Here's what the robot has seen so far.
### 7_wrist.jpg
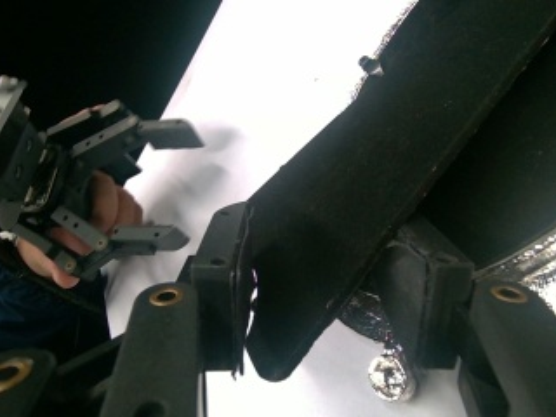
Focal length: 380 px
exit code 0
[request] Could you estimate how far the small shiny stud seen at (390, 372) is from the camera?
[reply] 10.6cm
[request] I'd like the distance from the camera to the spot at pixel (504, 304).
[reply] 6.0cm
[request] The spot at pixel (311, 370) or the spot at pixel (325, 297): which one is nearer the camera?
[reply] the spot at pixel (325, 297)
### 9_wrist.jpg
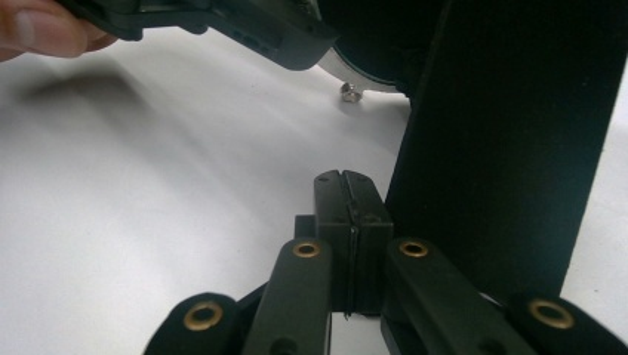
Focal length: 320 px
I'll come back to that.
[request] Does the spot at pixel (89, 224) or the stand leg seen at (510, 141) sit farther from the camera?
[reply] the spot at pixel (89, 224)
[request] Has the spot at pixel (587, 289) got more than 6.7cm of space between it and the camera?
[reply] yep
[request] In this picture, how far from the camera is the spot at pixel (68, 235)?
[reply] 13.1cm
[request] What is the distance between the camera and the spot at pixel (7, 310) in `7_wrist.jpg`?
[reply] 31.3cm
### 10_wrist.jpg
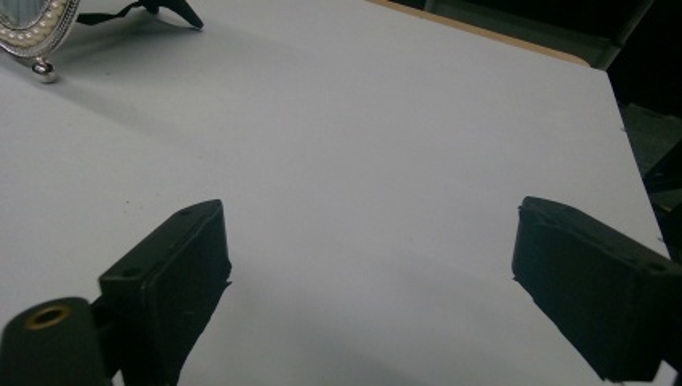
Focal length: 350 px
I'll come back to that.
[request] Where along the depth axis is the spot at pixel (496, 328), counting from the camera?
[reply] 14.2cm
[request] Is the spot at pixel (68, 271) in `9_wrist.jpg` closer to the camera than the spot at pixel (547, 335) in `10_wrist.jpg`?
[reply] yep
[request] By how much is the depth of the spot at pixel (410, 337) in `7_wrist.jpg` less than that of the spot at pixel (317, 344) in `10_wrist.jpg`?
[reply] 5.4cm
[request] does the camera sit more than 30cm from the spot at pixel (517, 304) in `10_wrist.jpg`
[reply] nope
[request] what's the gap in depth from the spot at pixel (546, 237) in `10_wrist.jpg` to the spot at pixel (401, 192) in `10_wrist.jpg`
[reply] 10.9cm
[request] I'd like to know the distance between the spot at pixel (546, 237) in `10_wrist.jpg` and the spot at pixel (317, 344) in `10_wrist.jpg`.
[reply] 8.4cm
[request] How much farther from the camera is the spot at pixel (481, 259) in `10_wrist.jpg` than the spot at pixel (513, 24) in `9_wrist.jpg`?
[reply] 6.6cm
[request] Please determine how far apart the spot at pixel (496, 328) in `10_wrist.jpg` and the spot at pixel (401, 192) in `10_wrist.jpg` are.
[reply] 8.0cm
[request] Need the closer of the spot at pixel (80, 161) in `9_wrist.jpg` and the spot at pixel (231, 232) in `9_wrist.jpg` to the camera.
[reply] the spot at pixel (231, 232) in `9_wrist.jpg`
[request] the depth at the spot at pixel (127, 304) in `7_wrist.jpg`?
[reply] 30.6cm
